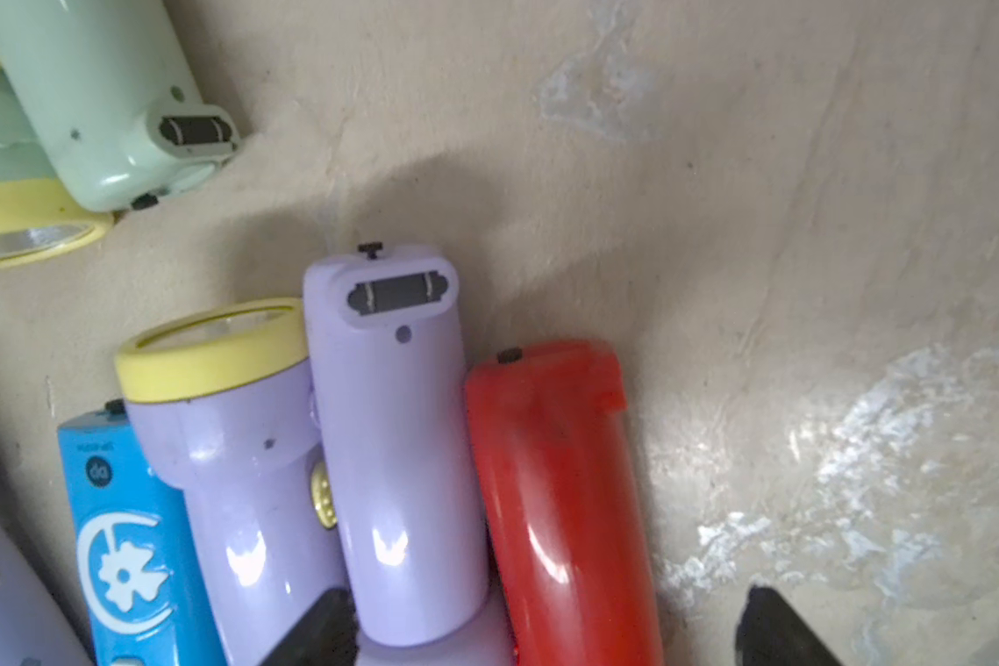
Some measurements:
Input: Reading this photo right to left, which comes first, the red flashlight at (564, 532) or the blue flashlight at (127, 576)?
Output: The red flashlight
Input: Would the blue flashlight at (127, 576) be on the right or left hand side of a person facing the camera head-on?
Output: Right
